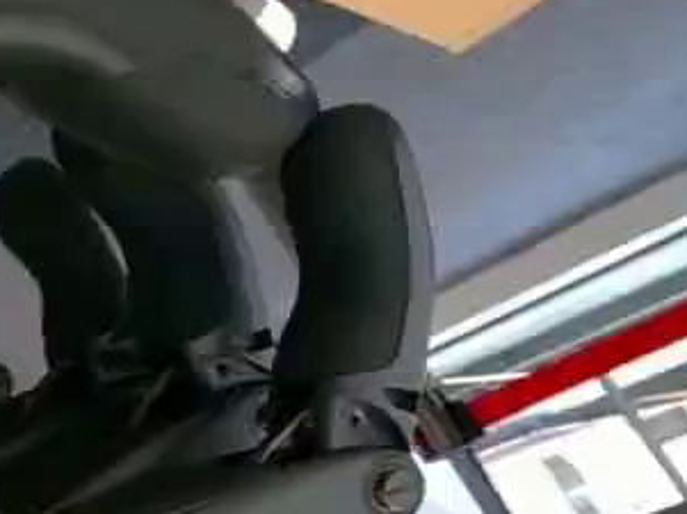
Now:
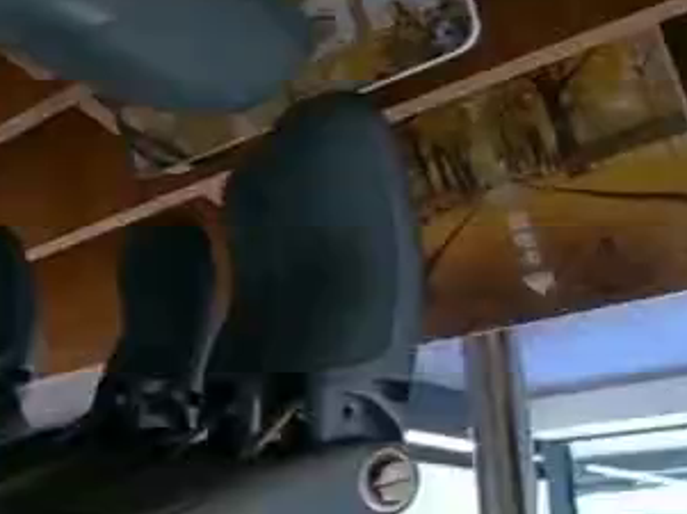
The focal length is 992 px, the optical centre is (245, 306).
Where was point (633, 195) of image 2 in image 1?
out of view
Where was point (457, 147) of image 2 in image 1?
out of view
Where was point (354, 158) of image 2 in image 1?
moved
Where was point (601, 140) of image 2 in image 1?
out of view
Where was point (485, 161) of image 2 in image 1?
out of view
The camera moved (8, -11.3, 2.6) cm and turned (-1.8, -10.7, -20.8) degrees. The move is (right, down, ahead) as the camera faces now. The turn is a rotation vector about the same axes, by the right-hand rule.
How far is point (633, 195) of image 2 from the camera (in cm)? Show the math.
Same point in image 1: out of view, so can't triangulate
Depth ~ 15.9 cm
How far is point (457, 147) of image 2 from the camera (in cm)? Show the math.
Same point in image 1: out of view, so can't triangulate
Depth ~ 17.5 cm
